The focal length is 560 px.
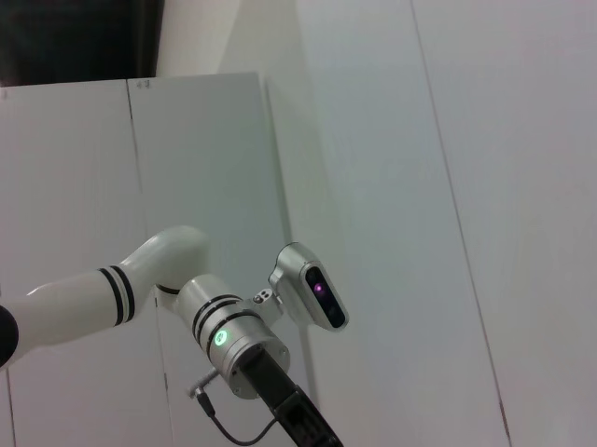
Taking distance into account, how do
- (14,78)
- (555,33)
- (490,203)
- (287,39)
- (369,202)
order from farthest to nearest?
(14,78) > (287,39) > (369,202) > (490,203) > (555,33)

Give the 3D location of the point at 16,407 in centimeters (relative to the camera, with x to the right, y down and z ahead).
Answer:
(-67.5, 42.7, 133.3)

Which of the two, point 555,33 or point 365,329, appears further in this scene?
point 365,329

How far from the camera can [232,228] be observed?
150.2 cm

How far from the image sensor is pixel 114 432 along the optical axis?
4.488ft

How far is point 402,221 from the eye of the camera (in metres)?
0.91

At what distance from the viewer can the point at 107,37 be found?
11.912 feet

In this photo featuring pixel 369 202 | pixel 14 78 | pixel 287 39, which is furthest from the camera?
pixel 14 78

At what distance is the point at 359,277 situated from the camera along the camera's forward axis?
1097mm

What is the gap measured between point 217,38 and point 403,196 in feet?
4.49

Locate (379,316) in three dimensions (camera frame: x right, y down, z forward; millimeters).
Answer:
(136, 167, 1035)

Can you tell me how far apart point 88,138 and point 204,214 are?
0.36 meters

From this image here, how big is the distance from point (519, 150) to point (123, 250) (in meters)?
1.07

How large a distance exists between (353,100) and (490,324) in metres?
0.49

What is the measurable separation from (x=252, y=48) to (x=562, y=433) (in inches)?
51.66

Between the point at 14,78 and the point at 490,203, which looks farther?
the point at 14,78

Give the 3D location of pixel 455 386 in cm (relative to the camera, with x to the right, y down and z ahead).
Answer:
(21.9, 23.4, 82.5)

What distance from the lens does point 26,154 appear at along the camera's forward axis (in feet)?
4.71

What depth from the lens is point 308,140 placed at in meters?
1.28

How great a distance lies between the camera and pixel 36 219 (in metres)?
1.41

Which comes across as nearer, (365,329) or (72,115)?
(365,329)

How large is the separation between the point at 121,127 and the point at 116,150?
0.215ft

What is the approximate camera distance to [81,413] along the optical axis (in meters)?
1.36
